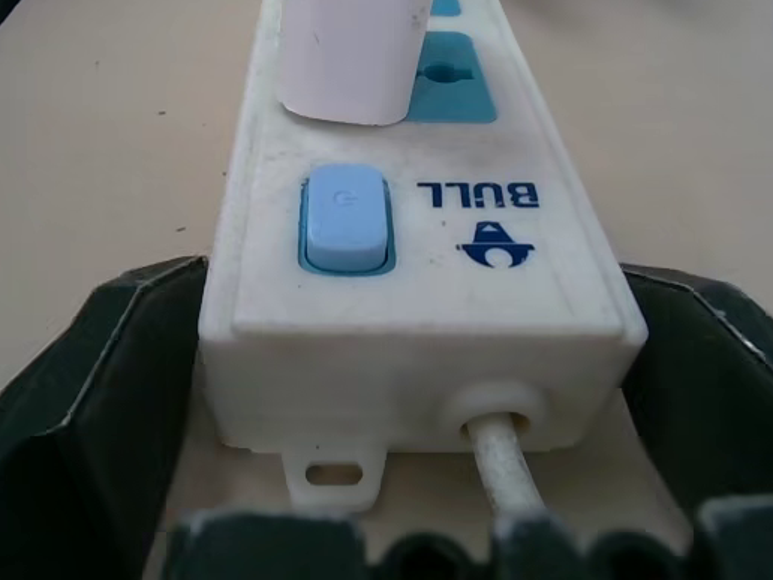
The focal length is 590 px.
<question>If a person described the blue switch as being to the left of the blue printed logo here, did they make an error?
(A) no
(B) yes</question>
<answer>A</answer>
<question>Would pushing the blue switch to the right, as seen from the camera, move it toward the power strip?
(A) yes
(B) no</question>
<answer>A</answer>
